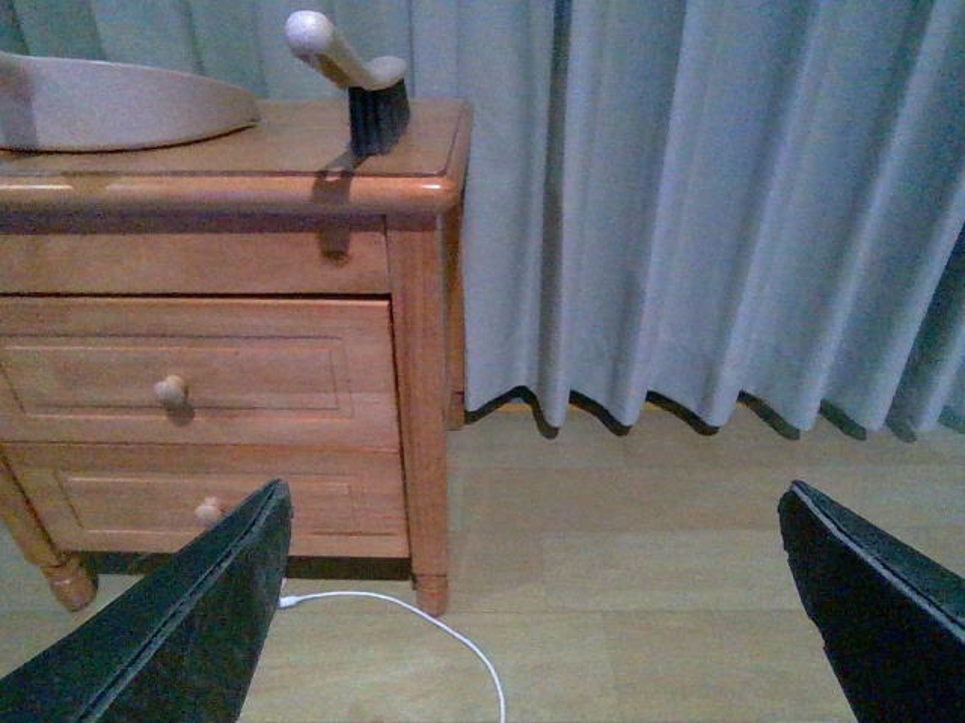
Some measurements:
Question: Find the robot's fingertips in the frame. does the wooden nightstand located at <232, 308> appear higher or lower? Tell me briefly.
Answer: The wooden nightstand located at <232, 308> is higher in the frame.

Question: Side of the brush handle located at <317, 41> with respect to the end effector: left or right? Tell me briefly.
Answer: From what I can see, left.

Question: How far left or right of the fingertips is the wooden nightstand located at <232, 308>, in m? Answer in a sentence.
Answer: I'd say 0.203 metres to the left.

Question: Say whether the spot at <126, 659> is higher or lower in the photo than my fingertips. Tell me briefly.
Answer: In the photo, the spot at <126, 659> appears lower than the fingertips.

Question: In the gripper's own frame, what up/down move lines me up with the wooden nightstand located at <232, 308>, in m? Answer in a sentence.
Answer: You'd move 0.123 metres down.

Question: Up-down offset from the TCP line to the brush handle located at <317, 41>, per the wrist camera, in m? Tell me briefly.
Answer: Roughly 0.061 metres up.

